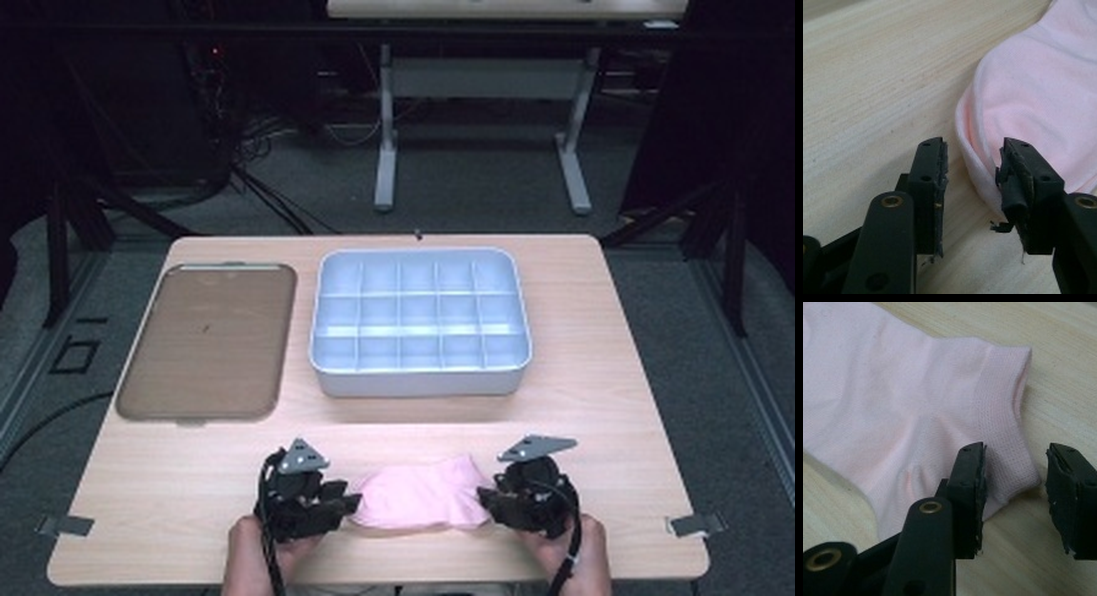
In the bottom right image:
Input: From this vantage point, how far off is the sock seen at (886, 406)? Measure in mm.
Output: 123 mm
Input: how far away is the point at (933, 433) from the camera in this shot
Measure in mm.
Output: 106 mm
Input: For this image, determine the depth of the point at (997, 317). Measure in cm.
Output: 14.7 cm
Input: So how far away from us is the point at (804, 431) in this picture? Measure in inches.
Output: 5.1 in
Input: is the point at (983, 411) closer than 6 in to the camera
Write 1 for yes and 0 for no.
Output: 1
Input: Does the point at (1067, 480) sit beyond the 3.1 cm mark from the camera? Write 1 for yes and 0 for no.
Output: 1
